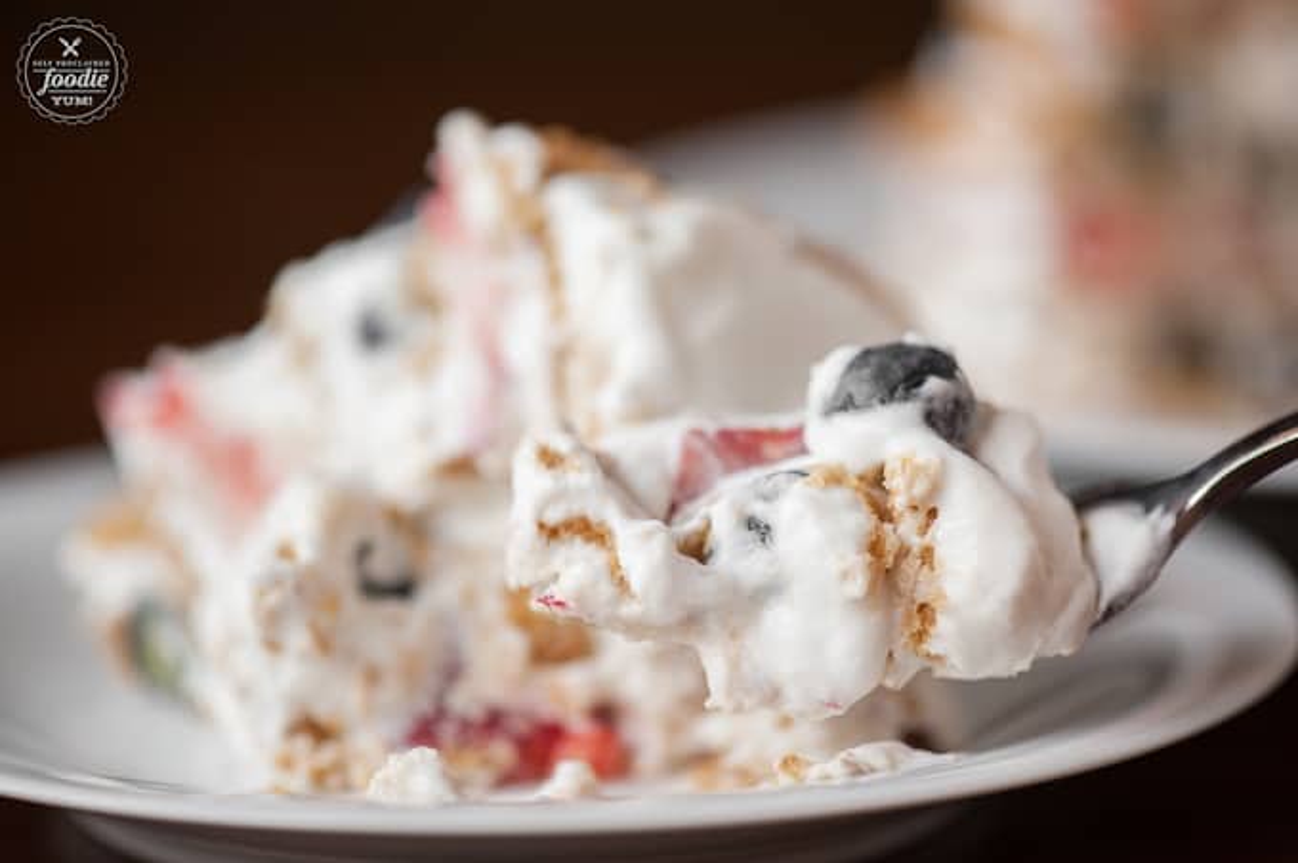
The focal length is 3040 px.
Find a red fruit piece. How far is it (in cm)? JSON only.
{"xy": [525, 741], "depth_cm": 29.9}
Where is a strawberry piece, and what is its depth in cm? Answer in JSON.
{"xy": [189, 434], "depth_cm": 34.5}
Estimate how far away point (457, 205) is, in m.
0.323
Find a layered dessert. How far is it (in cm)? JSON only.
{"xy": [409, 457], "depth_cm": 31.4}
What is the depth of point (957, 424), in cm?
27.0
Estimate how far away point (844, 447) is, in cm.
26.7
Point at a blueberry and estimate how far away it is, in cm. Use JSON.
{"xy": [907, 384], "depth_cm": 26.9}
